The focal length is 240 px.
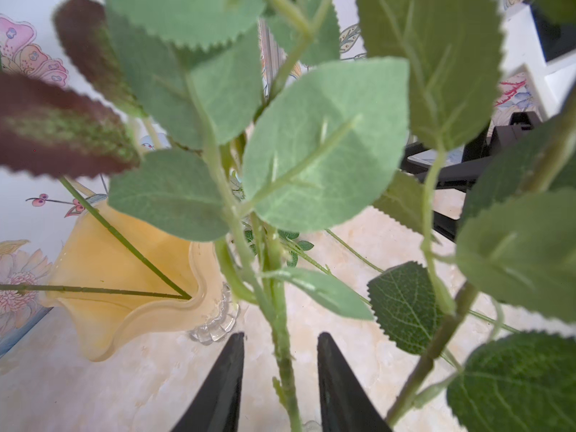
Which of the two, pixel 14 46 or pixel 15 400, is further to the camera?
pixel 15 400

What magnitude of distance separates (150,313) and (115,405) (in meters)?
0.280

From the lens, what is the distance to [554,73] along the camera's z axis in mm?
131

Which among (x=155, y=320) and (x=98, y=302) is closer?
(x=155, y=320)

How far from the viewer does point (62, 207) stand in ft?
1.172

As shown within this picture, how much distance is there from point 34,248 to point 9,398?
202 mm

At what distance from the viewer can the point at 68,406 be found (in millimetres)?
336

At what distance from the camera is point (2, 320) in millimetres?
355

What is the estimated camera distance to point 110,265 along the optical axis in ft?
0.771

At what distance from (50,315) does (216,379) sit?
0.514 meters

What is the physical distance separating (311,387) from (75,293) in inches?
11.74

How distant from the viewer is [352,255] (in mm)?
433

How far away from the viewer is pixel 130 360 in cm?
36.2

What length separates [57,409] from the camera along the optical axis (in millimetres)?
334

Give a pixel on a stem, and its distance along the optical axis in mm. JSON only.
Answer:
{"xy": [284, 359], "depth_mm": 94}

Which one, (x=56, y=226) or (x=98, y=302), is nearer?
(x=98, y=302)

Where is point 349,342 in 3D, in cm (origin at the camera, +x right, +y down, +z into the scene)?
(9.0, 17.5, 36.5)

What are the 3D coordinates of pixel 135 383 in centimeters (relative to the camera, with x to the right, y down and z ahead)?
(-22.0, 22.6, 34.7)
